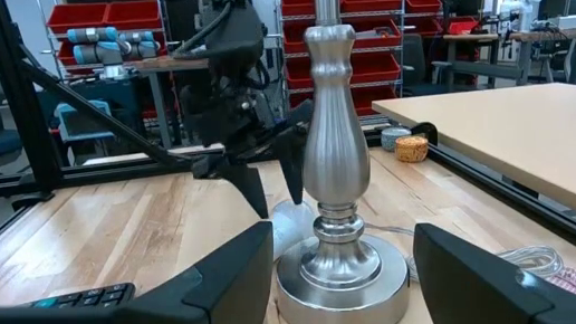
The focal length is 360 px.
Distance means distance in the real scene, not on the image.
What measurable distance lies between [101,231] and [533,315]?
0.575 metres

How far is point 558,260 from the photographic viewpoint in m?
0.335

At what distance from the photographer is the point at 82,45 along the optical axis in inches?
90.93

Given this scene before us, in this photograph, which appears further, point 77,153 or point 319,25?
point 77,153

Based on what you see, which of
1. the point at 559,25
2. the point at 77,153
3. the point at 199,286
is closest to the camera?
the point at 199,286

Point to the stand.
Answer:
(332, 193)

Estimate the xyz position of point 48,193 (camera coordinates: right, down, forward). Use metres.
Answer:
(-0.435, 0.059, 0.681)

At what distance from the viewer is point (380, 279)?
322 millimetres

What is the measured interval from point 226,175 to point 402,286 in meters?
0.243

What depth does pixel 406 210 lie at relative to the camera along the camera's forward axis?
503 millimetres

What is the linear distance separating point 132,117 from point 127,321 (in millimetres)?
2572

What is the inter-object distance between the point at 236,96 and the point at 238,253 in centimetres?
31.5

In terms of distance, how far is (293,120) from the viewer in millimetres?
404

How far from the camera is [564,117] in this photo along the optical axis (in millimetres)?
817

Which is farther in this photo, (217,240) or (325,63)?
(217,240)

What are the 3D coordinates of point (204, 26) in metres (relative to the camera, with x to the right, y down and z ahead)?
(-0.083, -0.136, 0.373)

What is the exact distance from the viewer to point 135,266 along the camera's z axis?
442mm

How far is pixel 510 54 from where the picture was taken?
10.305 feet
